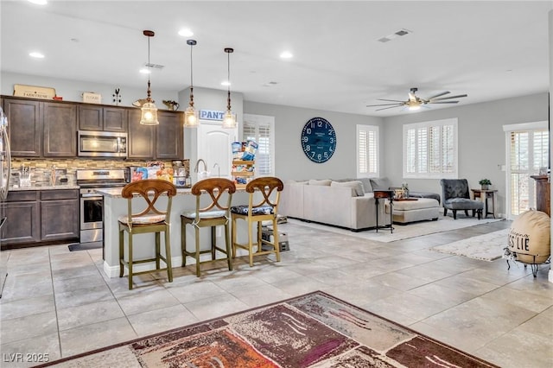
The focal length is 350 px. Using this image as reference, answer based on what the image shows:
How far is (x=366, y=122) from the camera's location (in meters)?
10.7

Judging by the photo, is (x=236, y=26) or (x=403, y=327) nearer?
(x=403, y=327)

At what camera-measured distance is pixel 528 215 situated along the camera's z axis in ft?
12.8

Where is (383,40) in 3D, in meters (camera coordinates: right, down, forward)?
(1.36, -1.84, 4.48)

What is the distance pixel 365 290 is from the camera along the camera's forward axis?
338 centimetres

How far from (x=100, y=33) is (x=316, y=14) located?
99.8 inches

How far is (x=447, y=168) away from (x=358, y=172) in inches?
94.2

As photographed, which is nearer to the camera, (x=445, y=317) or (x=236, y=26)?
(x=445, y=317)

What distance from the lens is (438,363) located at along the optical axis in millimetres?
2102

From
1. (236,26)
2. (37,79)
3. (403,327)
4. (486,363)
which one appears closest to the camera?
(486,363)

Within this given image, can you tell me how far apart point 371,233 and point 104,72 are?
17.5 feet

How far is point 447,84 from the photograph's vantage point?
686 centimetres

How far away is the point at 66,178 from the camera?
6.18 meters

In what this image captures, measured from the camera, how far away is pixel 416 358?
2152 mm

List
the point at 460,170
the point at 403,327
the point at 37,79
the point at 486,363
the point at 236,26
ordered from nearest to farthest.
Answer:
the point at 486,363
the point at 403,327
the point at 236,26
the point at 37,79
the point at 460,170

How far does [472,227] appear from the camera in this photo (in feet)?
22.7

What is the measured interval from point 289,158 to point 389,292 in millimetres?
6051

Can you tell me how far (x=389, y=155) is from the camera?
10930mm

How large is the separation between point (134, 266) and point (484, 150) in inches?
329

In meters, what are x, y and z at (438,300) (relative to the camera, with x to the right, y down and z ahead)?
(1.44, 1.03, 3.12)

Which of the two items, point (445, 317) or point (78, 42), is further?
point (78, 42)

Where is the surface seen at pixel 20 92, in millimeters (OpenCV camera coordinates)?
(-4154, -1478, 5695)

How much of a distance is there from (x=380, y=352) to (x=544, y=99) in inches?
315
